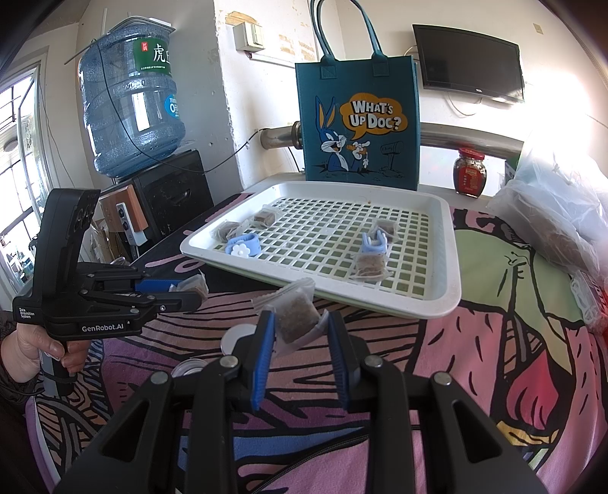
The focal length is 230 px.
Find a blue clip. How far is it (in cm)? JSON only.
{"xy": [379, 246], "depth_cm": 23.1}
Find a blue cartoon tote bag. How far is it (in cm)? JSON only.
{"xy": [360, 119], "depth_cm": 41.3}
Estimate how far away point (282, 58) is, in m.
0.58
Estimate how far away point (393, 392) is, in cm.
5.9
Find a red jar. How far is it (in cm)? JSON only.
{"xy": [469, 168], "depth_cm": 37.2}
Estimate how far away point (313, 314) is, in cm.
12.1
